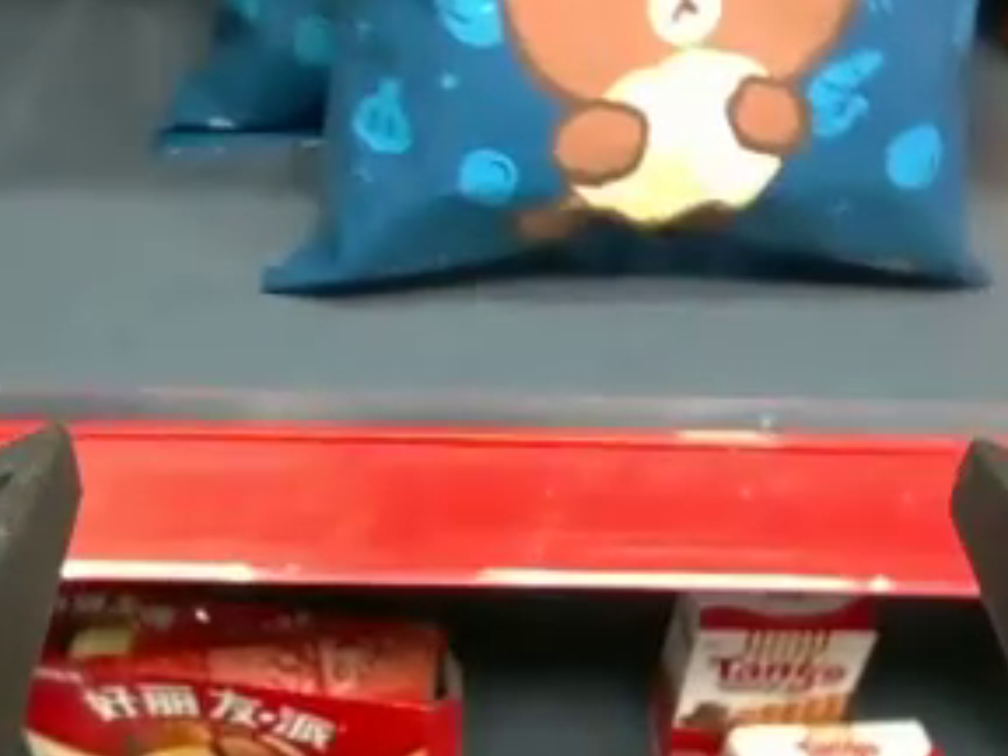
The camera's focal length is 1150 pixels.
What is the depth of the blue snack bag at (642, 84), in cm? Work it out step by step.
Physical size ≈ 16.4 cm
Edges: (330, 84), (964, 84)
Size in pixels = 964 - 330 = 634 px
Depth = focal length * physical size / size in pixels = 1150 * 16.4 / 634 = 29.7 cm
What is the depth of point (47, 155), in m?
0.396
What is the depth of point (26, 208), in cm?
36.9
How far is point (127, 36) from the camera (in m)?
0.471
